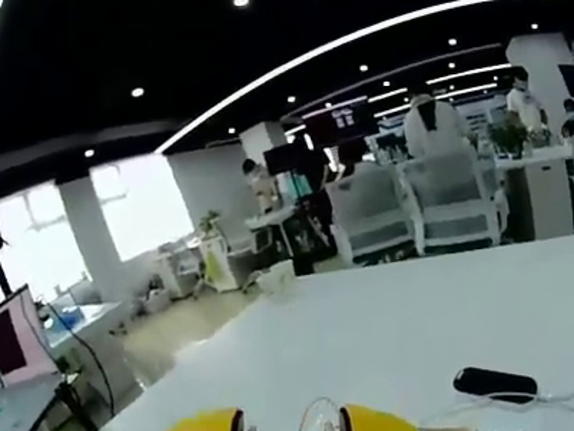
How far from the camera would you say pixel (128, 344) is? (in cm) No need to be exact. ~320cm
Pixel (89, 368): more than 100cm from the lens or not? yes
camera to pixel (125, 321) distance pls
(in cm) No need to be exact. ~414cm
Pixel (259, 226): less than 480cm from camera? yes
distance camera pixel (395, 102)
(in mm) ~5913mm
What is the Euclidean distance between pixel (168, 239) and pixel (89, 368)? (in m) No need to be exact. ~3.37m
